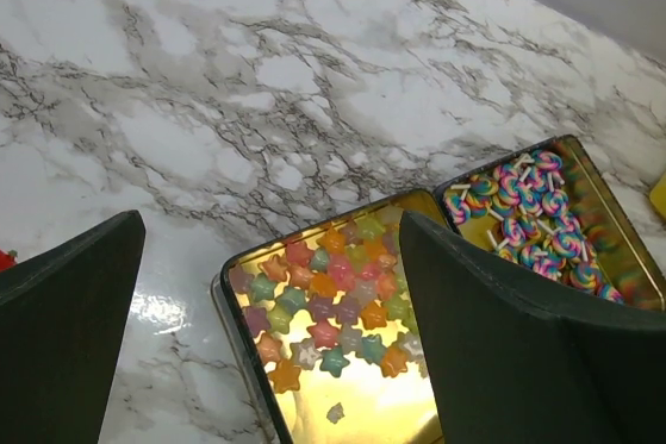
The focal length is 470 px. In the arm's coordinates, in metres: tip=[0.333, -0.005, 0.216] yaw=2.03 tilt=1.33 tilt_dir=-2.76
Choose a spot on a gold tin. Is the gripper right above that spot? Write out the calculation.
Gold tin: at (388, 411)
Going straight down, the gripper lands at: (191, 308)
Error right in the picture ≈ 0.145 m
Error up in the picture ≈ -0.065 m
Picture right, in the arm's axes = (cos(yaw), sin(yaw)) = (cos(2.03), sin(2.03)) = (-0.443, 0.896)
Picture up, in the arm's axes = (-sin(yaw), cos(yaw)) = (-0.896, -0.443)
Move = error right * picture right + error up * picture up = 0.145 * (-0.443, 0.896) + (-0.065) * (-0.896, -0.443) = (-0.006, 0.159) m
New position = tip + move = (0.333, -0.005) + (-0.006, 0.159) = (0.327, 0.154) m
Length of the move = sqrt((-0.006)^2 + 0.159^2) = 0.159 m
Lined up (within 0.02 m)? 0.159 >= 0.02, so no
